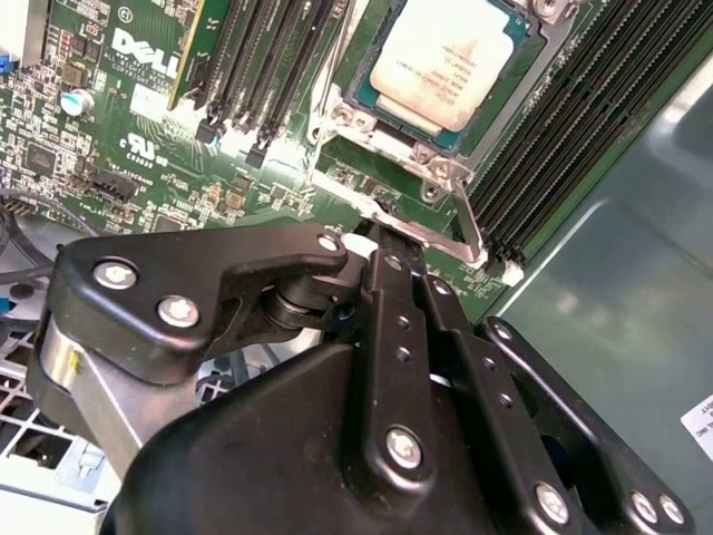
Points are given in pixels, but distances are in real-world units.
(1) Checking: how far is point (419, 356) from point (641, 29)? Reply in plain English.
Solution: I get 16.0 cm.
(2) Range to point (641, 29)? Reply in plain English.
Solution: The camera is 16.3 cm from point (641, 29).
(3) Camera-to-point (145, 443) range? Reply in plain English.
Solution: Approximately 6.2 cm.
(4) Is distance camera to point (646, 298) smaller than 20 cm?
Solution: Yes
